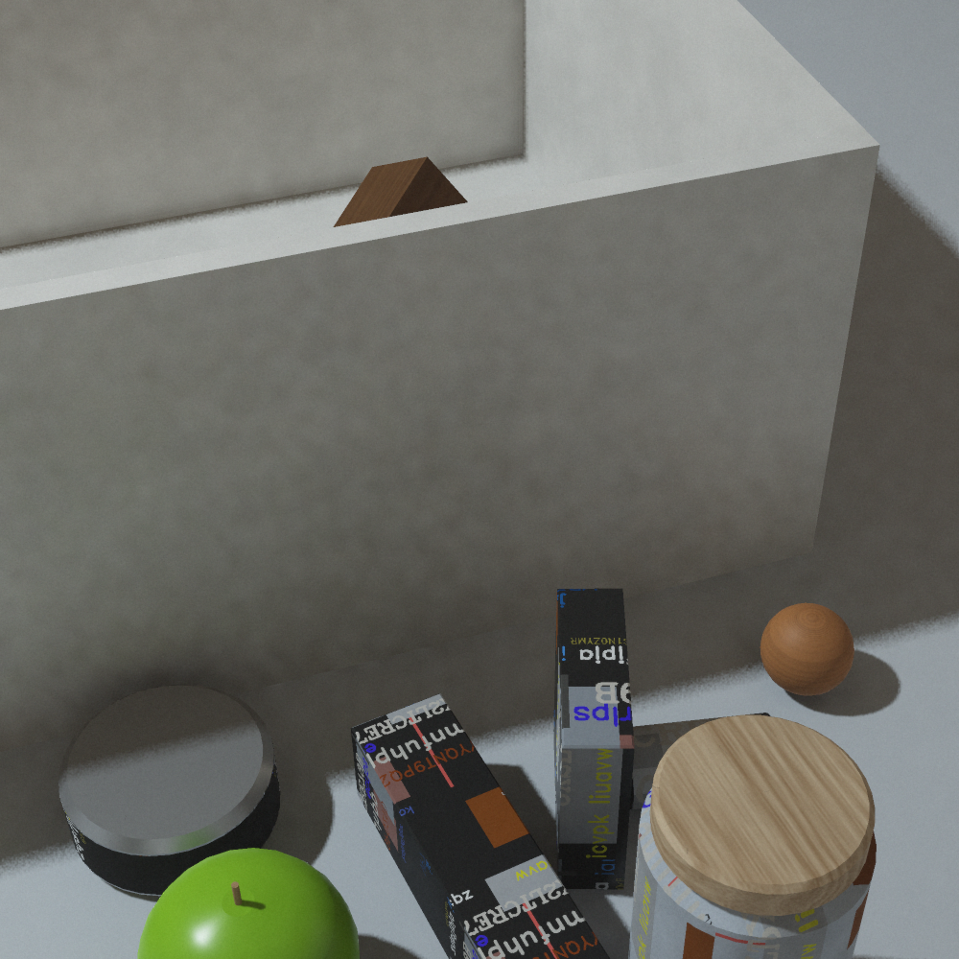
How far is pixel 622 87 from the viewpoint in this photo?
857mm

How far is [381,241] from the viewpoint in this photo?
594mm

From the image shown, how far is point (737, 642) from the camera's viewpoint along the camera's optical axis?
2.431 ft

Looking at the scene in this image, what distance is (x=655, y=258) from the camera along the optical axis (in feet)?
2.095

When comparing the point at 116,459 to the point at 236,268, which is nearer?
the point at 236,268

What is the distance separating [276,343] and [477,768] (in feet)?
0.589

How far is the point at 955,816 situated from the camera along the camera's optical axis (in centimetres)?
66.8

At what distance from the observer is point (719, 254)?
0.647m

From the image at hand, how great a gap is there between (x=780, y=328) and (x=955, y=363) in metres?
0.246

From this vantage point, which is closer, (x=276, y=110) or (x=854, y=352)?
(x=854, y=352)

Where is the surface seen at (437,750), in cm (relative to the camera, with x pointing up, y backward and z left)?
(-10.6, -64.1, 1.6)

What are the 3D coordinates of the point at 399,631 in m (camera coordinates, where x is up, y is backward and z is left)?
(-0.067, -0.729, 0.035)

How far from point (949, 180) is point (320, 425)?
0.553m

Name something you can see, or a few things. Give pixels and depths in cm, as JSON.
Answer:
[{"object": "jar", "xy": [753, 846], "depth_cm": 49.3}, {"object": "can", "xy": [168, 784], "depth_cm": 64.2}]

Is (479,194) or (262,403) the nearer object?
(262,403)

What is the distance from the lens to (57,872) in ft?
2.146

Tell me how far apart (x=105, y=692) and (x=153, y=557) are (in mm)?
77

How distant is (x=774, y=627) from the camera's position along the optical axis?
2.306 feet
